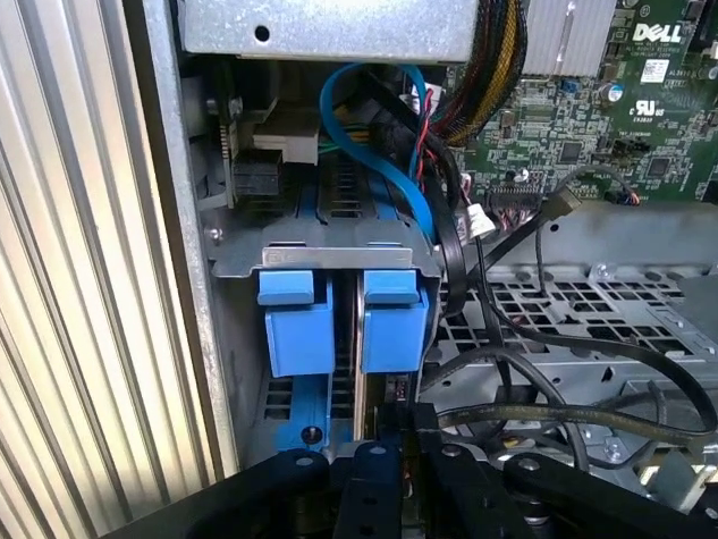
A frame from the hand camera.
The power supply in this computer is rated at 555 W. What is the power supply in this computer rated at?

It is rated at 555 W.

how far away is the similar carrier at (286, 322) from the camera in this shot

roughly 14.1 centimeters

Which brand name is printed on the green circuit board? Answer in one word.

Dell

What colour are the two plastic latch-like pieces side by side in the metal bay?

They are blue.

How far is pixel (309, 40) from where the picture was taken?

roughly 9.5 centimeters

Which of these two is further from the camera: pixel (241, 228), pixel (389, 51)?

pixel (241, 228)

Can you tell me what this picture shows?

It shows the inside of an open computer case with a circuit board, loose cables and a metal bay holding plastic parts, with a black gripper reaching in from the bottom.

